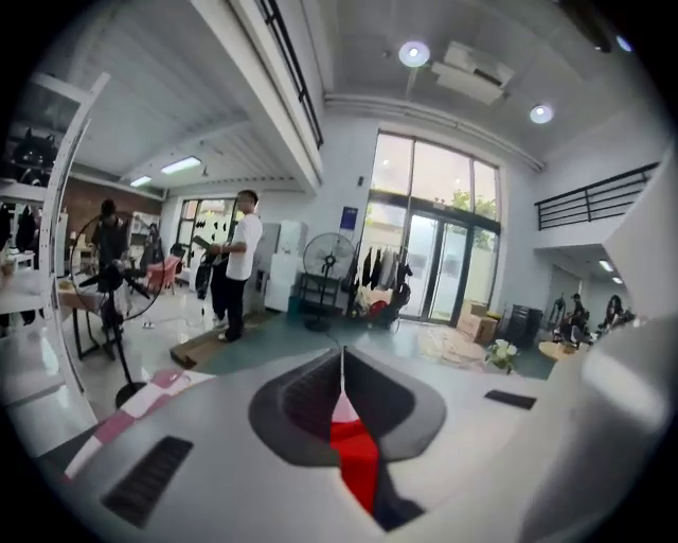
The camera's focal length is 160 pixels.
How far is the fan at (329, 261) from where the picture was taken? 234.1 centimetres
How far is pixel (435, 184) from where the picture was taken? 317.6 centimetres
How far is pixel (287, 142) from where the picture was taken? 161.3 centimetres
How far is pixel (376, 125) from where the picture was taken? 301.2 centimetres
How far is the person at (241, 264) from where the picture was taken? 164.9 centimetres
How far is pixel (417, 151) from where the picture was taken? 317.2 centimetres
